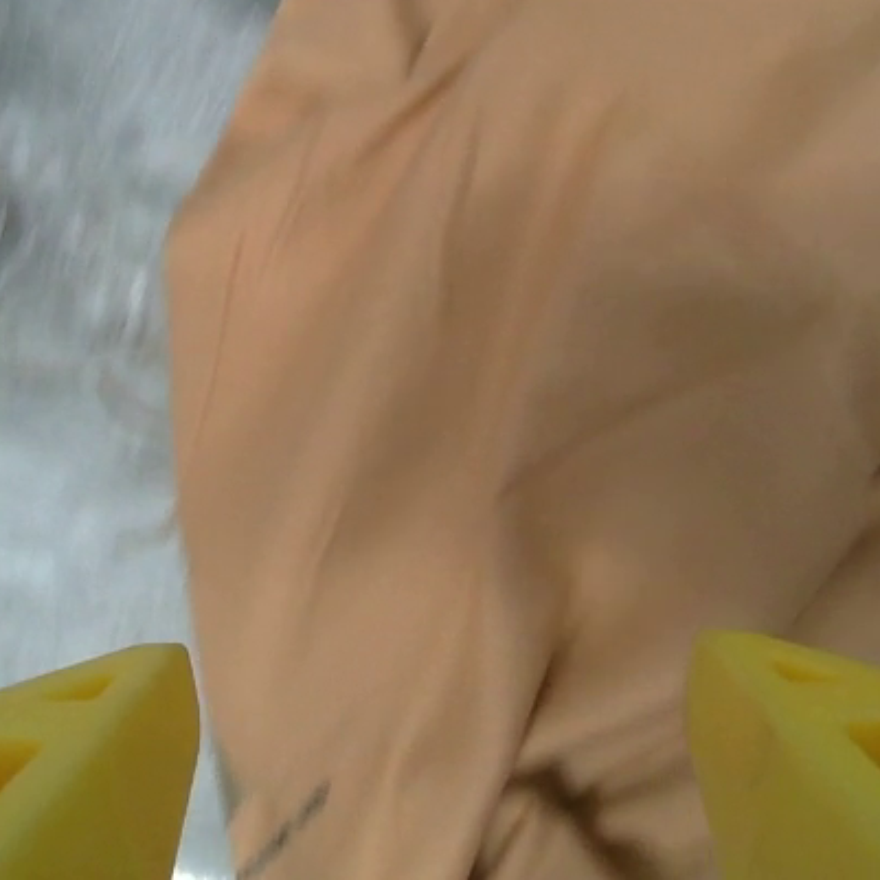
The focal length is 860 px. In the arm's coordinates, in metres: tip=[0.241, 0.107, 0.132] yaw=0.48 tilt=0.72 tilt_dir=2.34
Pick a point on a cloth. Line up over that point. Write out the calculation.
Cloth: at (650, 242)
Spot straight below the gripper: (540, 626)
Gap right in the image: about 0.028 m
Gap up in the image: about 0.072 m
Image right, in the arm's axes = (cos(yaw), sin(yaw)) = (cos(0.48), sin(0.48)) = (0.887, 0.462)
Image up, in the arm's axes = (-sin(yaw), cos(yaw)) = (-0.462, 0.887)
Move = gap right * image right + gap up * image up = 0.028 * (0.887, 0.462) + 0.072 * (-0.462, 0.887) = (-0.008, 0.077) m
New position = tip + move = (0.241, 0.107) + (-0.008, 0.077) = (0.233, 0.184) m
Distance to move = sqrt((-0.008)^2 + 0.077^2) = 0.077 m
Already lined up (within 0.02 m)? 0.077 >= 0.02, so no
